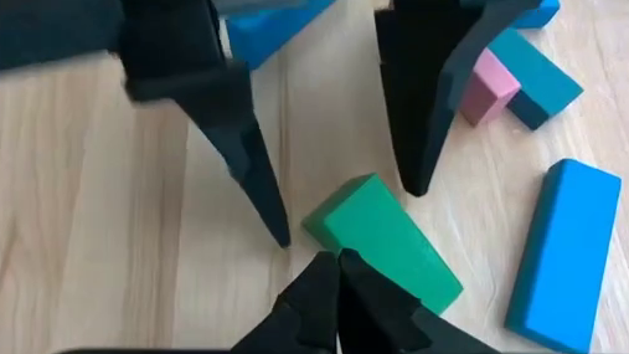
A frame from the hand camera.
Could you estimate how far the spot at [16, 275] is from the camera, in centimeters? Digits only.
15.7

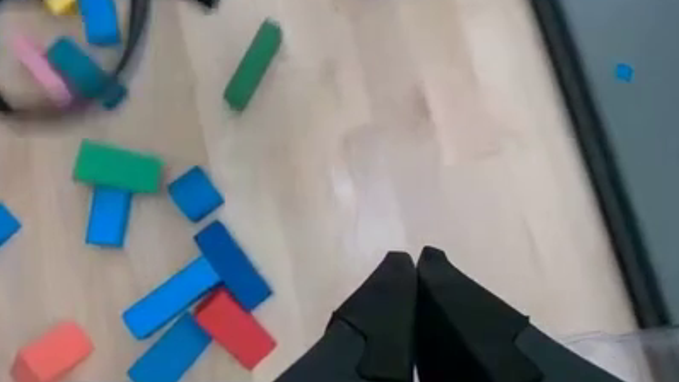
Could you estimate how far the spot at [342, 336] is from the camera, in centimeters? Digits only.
6.9

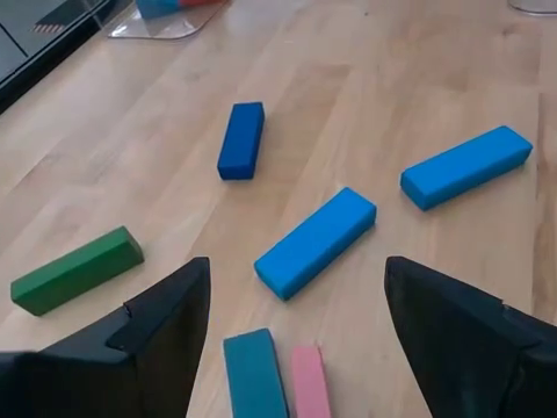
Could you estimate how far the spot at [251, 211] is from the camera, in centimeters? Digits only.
25.2

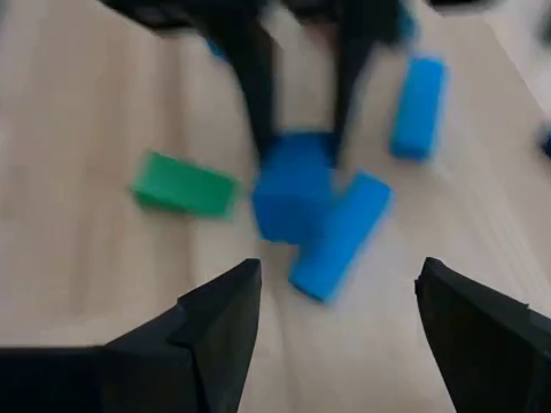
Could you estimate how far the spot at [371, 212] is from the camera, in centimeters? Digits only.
20.2

